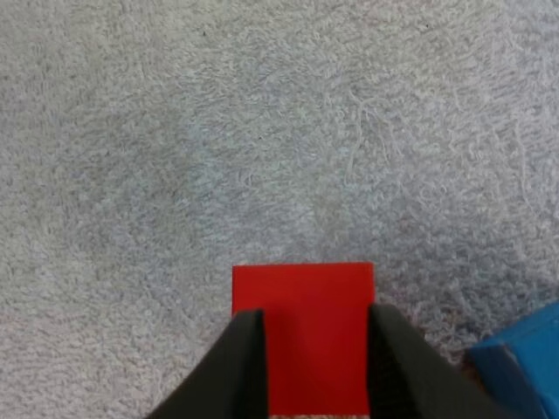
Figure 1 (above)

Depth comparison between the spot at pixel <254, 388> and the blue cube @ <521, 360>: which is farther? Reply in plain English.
the blue cube @ <521, 360>
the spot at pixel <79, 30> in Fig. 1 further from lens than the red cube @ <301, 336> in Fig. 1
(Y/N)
Y
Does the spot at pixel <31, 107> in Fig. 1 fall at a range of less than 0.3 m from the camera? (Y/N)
Y
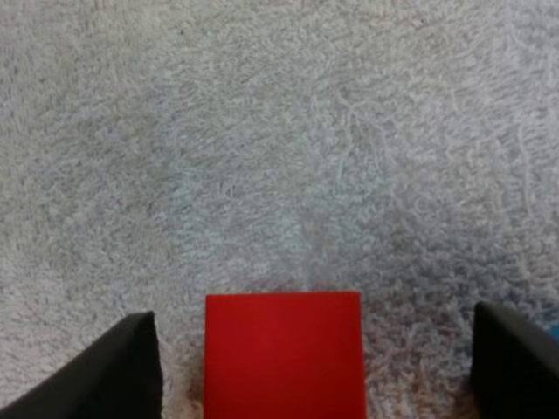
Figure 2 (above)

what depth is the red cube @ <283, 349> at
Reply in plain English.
That's 0.124 m.
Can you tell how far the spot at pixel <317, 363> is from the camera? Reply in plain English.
The depth is 0.122 m.
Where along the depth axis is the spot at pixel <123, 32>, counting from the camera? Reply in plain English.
That's 0.189 m.
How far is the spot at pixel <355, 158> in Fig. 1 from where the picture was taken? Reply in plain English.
Close to 0.185 m.
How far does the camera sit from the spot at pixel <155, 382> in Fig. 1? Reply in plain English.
0.173 m, roughly.
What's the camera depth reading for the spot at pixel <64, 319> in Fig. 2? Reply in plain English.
Roughly 0.168 m from the viewpoint.
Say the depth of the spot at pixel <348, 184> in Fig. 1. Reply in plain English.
About 0.183 m.
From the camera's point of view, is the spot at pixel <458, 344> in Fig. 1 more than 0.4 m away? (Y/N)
N
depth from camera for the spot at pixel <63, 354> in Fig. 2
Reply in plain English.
It's roughly 0.166 m from the lens.
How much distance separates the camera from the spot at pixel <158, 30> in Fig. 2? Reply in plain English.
Depth: 0.188 m.
